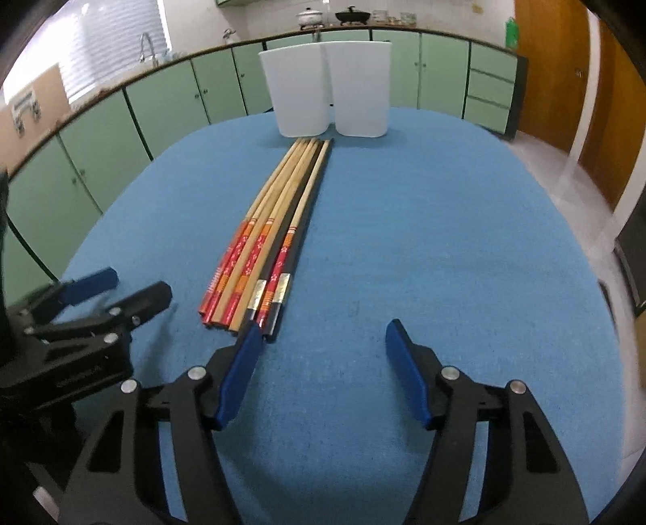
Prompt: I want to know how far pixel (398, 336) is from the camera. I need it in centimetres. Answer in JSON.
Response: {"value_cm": 9.8}

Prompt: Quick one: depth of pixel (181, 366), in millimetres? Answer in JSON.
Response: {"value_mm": 111}

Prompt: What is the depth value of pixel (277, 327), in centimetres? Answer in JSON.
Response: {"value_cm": 12.2}

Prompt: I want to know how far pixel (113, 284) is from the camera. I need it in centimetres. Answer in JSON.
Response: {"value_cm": 15.0}

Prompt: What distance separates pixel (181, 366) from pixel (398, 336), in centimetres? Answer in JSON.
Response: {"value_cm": 11.3}

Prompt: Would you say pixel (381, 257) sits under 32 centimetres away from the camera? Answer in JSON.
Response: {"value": true}

